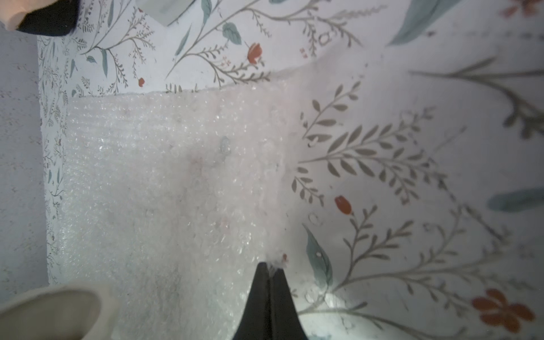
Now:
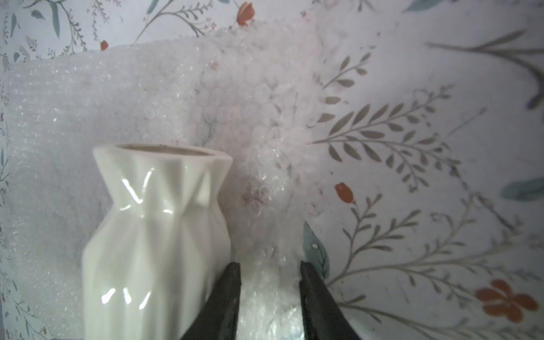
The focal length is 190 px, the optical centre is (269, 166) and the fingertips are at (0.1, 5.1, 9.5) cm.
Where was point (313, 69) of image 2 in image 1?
[312, 96]
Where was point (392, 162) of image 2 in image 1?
[385, 176]
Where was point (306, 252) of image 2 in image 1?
[311, 259]
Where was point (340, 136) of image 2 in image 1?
[338, 153]
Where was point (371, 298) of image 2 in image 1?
[372, 305]
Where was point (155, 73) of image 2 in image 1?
[180, 108]
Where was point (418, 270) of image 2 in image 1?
[415, 279]
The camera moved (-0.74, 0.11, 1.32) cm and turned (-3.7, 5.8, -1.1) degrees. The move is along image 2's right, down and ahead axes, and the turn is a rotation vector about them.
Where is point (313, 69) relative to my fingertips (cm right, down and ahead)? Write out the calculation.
Same point in image 1: (312, 96)
Lens distortion: small
With the camera's turn undone = (312, 96) rotated by (3.7, -5.8, 1.1) degrees = (294, 84)
Parallax in x = 294 - 313 = -19 px
Pixels from centre = 294 - 269 = 25 px
Depth = (focal length * move right - pixels from centre * move ahead) / parallax = (190 * (-0.74) - 25 * 1.32) / (-19) = (-140.6 - 33) / (-19) = -173.6 / (-19) = 9.1 cm
Right of the camera ≈ 2.1 cm
Down from the camera ≈ -4.4 cm
From the fingertips = (right, down, depth) - fingertips = (2.1, -4.4, 9.1) - (0.1, 5.1, 9.5) = (2.0, -9.5, -0.4) cm
If I closed now, would that point be between the fingertips? no
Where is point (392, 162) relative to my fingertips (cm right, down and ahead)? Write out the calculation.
Same point in image 1: (385, 176)
Lens distortion: small
With the camera's turn undone = (385, 176) rotated by (3.7, -5.8, 1.1) degrees = (360, 165)
Parallax in x = 360 - 392 = -32 px
Pixels from centre = 360 - 269 = 91 px
Depth = (focal length * move right - pixels from centre * move ahead) / parallax = (190 * (-0.74) - 91 * 1.32) / (-32) = (-140.6 - 120.12) / (-32) = -260.72 / (-32) = 8.1 cm
Right of the camera = (x - centre x) * depth / focal length = (392 - 269) * 8.1 / 190 = 5.2 cm
Down from the camera = (y - centre y) * depth / focal length = (162 - 166) * 8.1 / 190 = -0.2 cm
From the fingertips = (right, down, depth) - fingertips = (5.2, -0.2, 8.1) - (0.1, 5.1, 9.5) = (5.1, -5.3, -1.4) cm
If I closed now, would that point be between the fingertips? no
